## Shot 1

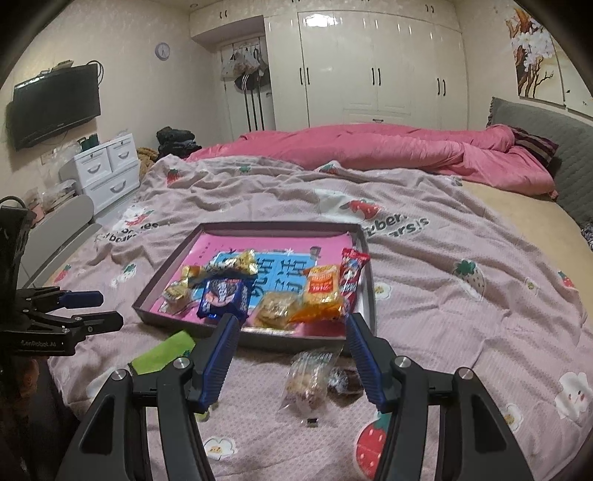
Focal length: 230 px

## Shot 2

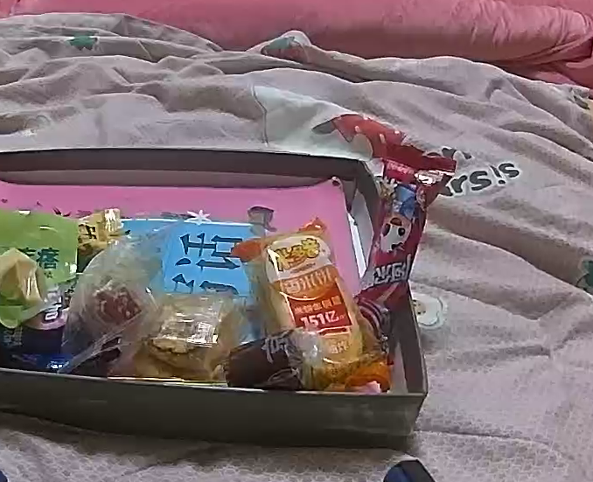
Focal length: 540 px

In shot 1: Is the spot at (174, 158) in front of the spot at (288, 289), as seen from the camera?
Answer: no
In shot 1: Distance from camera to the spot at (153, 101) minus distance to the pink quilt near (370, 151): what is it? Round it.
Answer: The gap is 87 centimetres.
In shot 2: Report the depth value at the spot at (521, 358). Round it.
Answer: Its depth is about 28 centimetres.
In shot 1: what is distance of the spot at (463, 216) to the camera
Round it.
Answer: Looks like 38 centimetres.
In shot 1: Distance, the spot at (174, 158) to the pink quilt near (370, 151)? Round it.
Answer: approx 72 centimetres
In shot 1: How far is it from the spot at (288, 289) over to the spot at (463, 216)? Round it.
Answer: Somewhere around 40 centimetres.
